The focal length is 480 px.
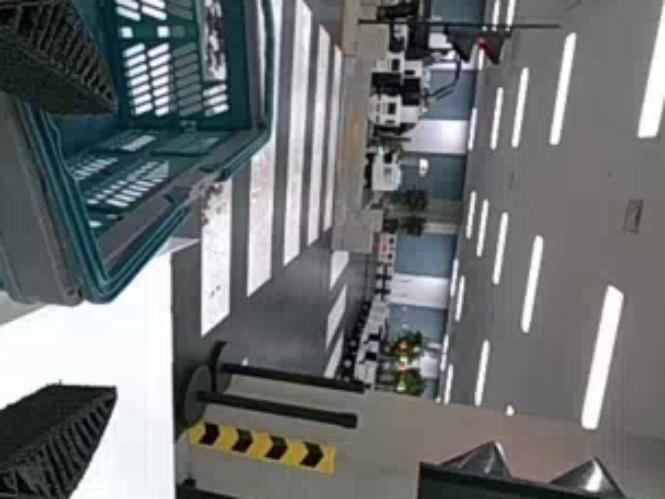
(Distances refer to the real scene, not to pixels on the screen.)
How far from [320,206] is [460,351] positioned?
276.72 inches

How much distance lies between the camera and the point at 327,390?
3105mm

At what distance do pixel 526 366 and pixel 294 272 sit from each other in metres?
3.448

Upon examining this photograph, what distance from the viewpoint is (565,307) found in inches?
197.58

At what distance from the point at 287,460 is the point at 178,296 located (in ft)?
3.338

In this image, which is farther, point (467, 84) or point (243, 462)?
point (467, 84)

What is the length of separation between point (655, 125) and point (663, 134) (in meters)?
0.142

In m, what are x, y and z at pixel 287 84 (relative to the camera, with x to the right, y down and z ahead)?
(-0.359, -1.308, 3.732)

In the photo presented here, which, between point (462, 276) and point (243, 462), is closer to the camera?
point (243, 462)

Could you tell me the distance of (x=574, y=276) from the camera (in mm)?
4884

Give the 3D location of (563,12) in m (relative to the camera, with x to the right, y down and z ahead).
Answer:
(2.866, -2.969, 6.130)

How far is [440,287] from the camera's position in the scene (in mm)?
14682

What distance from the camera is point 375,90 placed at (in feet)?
29.180

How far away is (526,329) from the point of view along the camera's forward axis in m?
6.370

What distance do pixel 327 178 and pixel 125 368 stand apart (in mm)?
5456

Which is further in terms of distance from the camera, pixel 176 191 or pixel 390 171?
pixel 390 171

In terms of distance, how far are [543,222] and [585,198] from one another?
138.7cm

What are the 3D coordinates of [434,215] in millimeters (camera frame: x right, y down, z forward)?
(2975, -1006, 14340)

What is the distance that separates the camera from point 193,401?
246.8 cm

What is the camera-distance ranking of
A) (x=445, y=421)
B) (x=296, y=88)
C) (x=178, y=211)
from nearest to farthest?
(x=178, y=211) → (x=445, y=421) → (x=296, y=88)

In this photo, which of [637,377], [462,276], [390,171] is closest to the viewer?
[637,377]

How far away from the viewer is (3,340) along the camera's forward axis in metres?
0.346

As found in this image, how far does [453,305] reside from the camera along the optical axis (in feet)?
43.657
